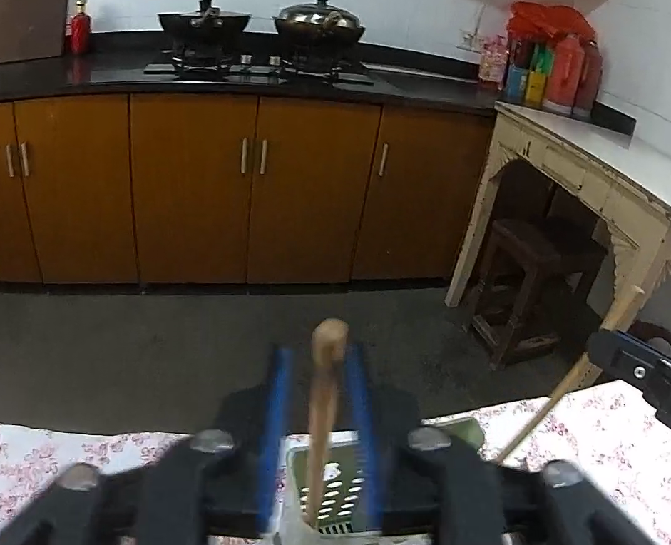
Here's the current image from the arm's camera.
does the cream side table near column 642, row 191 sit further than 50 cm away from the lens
yes

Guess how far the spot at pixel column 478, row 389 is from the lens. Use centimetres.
approximately 131.2 cm

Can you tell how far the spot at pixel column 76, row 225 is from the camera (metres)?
approximately 1.236 m

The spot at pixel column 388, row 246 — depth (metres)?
approximately 1.582 m

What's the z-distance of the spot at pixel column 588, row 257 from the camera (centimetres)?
approximately 124.9 cm

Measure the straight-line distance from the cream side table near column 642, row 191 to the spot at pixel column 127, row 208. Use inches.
approximately 55.1 in

